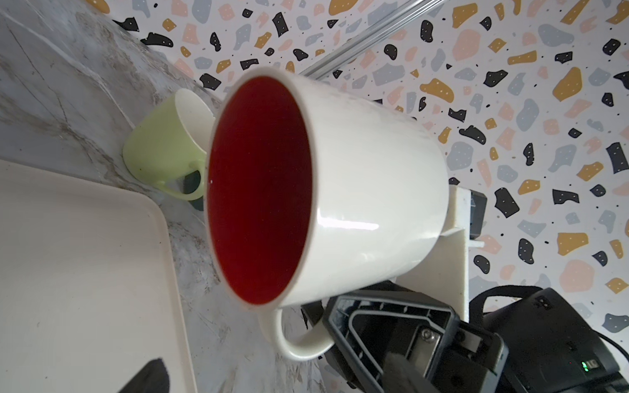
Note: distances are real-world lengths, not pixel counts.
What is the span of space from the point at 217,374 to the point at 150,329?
0.114 metres

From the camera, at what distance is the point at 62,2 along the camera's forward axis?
31.7 cm

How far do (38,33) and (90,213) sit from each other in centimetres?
19.3

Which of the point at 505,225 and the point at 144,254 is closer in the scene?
the point at 144,254

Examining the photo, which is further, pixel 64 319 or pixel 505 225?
pixel 505 225

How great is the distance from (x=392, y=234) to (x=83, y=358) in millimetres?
258

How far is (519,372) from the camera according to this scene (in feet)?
0.660

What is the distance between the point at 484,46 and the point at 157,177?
72.1 cm

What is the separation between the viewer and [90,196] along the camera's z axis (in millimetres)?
255

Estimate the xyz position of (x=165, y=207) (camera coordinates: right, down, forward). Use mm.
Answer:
(-200, 14, 350)

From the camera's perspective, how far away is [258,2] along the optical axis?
52.2 cm

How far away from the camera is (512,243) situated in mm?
641

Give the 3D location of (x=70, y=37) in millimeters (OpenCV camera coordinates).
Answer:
(-290, -177, 308)

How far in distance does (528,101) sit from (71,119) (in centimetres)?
80.3

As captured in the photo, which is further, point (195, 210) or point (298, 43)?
point (298, 43)

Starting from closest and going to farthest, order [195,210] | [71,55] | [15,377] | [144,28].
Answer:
1. [15,377]
2. [71,55]
3. [195,210]
4. [144,28]

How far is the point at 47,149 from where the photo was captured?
235mm

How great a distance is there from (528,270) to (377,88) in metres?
0.492

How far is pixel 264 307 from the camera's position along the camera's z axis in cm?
9.2

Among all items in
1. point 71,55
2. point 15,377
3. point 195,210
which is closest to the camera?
point 15,377

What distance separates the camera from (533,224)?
638 millimetres

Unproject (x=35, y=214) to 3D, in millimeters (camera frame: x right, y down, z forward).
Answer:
(-232, 13, 204)

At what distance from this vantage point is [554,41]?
0.659 meters
